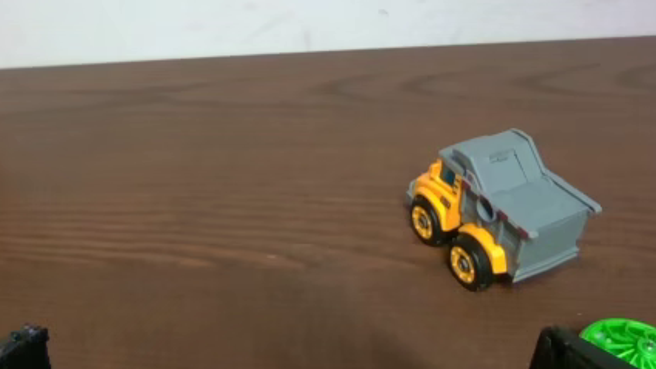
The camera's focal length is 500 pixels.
If this photo were rotated 180 degrees, which would then sit nearer the bottom edge, the truck or the green disc? the truck
If a perception system reported the truck's side relative to the gripper in the camera view without error, which side would it report, right or left? right
Cutting away the image from the top down, is the green disc gone before the truck? no
To crop this photo so the green disc is cut out but the truck stays in, which side should be trimmed: right or left? right
Compared with the right side of the image, does the left side show less or more of the green disc? less
